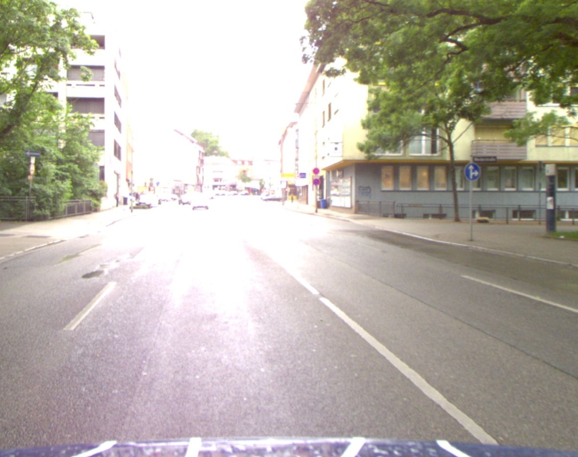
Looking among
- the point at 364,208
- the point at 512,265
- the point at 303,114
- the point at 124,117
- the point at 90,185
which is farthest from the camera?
the point at 303,114

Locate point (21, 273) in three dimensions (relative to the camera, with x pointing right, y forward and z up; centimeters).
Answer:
(-574, 951, -98)

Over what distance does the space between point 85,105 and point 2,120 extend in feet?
76.2

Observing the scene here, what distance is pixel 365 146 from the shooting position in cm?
3066

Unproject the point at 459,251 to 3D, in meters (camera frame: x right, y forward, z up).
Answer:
(4.77, 15.53, -0.60)

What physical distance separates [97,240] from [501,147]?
29415mm

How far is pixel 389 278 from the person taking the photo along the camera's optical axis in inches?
388

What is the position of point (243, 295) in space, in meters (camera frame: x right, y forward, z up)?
(-0.81, 7.83, -1.06)

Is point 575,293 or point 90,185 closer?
point 575,293

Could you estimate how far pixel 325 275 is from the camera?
390 inches

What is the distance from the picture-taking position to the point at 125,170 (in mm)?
60788

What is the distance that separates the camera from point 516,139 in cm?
3122

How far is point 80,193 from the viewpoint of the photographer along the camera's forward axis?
31.1 meters

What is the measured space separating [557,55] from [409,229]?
8.53 metres

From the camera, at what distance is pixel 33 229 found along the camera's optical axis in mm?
19556

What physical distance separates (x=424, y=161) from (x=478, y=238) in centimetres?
1762

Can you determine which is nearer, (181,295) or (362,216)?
(181,295)

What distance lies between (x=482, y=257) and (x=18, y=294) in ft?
38.3

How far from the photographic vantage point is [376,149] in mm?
30152

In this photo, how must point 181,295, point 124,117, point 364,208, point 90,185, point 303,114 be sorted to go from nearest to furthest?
point 181,295 < point 90,185 < point 364,208 < point 124,117 < point 303,114

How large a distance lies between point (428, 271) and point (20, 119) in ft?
71.5

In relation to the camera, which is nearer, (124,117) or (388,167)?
(388,167)

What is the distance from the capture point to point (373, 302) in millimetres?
7633
